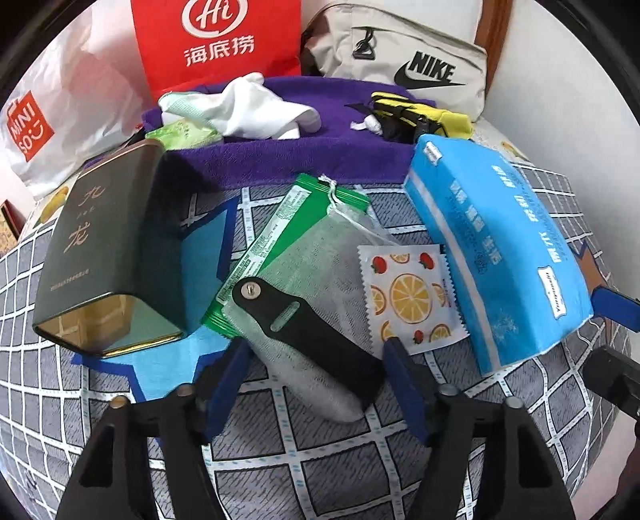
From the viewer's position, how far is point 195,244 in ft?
0.486

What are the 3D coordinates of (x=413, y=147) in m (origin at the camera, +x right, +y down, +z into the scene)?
(0.073, -0.098, 0.155)

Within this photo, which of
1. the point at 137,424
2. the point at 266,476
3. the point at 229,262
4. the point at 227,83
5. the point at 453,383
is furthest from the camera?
the point at 227,83

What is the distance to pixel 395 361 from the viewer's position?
0.097 meters

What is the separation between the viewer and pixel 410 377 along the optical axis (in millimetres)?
81

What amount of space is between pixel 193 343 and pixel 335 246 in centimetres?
10.1

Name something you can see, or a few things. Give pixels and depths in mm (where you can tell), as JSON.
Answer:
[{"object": "purple towel", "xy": [281, 151], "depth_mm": 152}, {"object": "yellow mini bag", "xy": [421, 115], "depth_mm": 150}, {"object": "fruit-print sachet", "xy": [413, 296], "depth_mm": 130}, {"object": "green packet", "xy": [281, 227], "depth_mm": 151}, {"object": "dark tin", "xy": [108, 247], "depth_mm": 74}, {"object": "grey mesh pouch", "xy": [303, 288]}]

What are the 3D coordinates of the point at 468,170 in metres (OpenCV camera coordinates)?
(0.093, -0.066, 0.119)

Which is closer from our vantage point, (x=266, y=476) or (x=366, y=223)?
(x=266, y=476)

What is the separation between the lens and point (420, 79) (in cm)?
25.5

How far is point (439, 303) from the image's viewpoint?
0.131 m

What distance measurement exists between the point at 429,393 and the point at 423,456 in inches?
2.25

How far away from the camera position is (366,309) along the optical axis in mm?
134

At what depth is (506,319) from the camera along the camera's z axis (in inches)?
3.63

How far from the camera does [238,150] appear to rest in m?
0.146

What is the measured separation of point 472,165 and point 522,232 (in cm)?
5.5

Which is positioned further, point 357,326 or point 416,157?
point 416,157

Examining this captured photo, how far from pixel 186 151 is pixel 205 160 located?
1.6 centimetres
